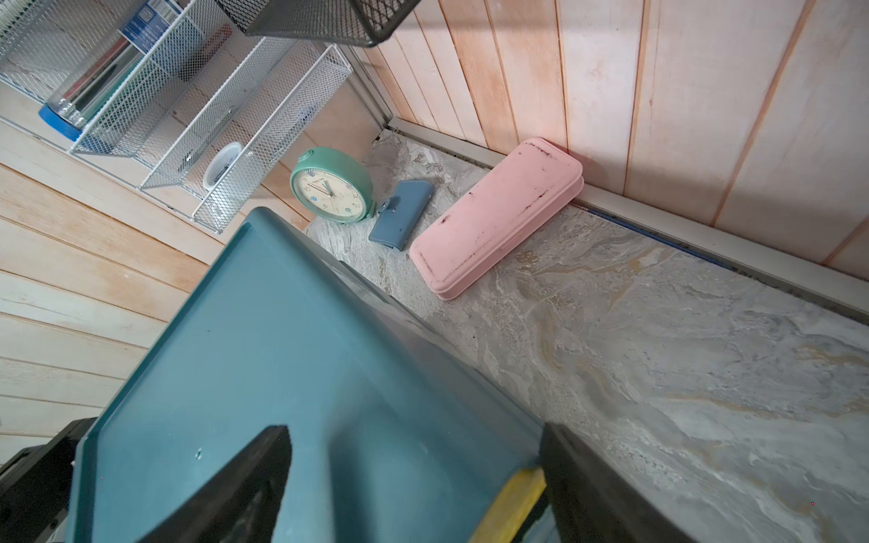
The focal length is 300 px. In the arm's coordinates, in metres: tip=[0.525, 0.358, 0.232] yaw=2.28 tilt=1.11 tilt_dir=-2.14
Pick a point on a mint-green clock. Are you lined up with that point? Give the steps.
Mint-green clock: pixel (329, 190)
Going straight down, the gripper lands at: (419, 440)
Error right in the image ≈ -0.237 m
Error up in the image ≈ 0.341 m
Image right, in the arm's axes = (cos(yaw), sin(yaw)) = (cos(2.28), sin(2.28)) = (-0.651, 0.759)
Image up, in the arm's axes = (-sin(yaw), cos(yaw)) = (-0.759, -0.651)
Move = error right · image right + error up · image up = -0.237 · (-0.651, 0.759) + 0.341 · (-0.759, -0.651) = (-0.105, -0.402) m
Target = tip + move = (0.525, 0.358) + (-0.105, -0.402) = (0.420, -0.044) m
Length of the move = √((-0.105)² + (-0.402)²) = 0.415 m
Lined up (within 0.02 m)? 0.415 ≥ 0.02, so no
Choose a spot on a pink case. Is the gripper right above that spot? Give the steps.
Pink case: pixel (498, 211)
Going straight down, the gripper lands at: (419, 440)
Error right in the image ≈ 0.002 m
Error up in the image ≈ 0.233 m
Image right, in the arm's axes = (cos(yaw), sin(yaw)) = (cos(2.28), sin(2.28)) = (-0.651, 0.759)
Image up, in the arm's axes = (-sin(yaw), cos(yaw)) = (-0.759, -0.651)
Move = error right · image right + error up · image up = 0.002 · (-0.651, 0.759) + 0.233 · (-0.759, -0.651) = (-0.178, -0.150) m
Target = tip + move = (0.525, 0.358) + (-0.178, -0.150) = (0.347, 0.208) m
Length of the move = √((-0.178)² + (-0.150)²) = 0.233 m
Lined up (within 0.02 m)? 0.233 ≥ 0.02, so no
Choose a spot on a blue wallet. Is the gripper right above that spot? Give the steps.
Blue wallet: pixel (401, 214)
Going straight down, the gripper lands at: (419, 440)
Error right in the image ≈ -0.145 m
Error up in the image ≈ 0.306 m
Image right, in the arm's axes = (cos(yaw), sin(yaw)) = (cos(2.28), sin(2.28)) = (-0.651, 0.759)
Image up, in the arm's axes = (-sin(yaw), cos(yaw)) = (-0.759, -0.651)
Move = error right · image right + error up · image up = -0.145 · (-0.651, 0.759) + 0.306 · (-0.759, -0.651) = (-0.138, -0.309) m
Target = tip + move = (0.525, 0.358) + (-0.138, -0.309) = (0.387, 0.049) m
Length of the move = √((-0.138)² + (-0.309)²) = 0.338 m
Lined up (within 0.02 m)? 0.338 ≥ 0.02, so no
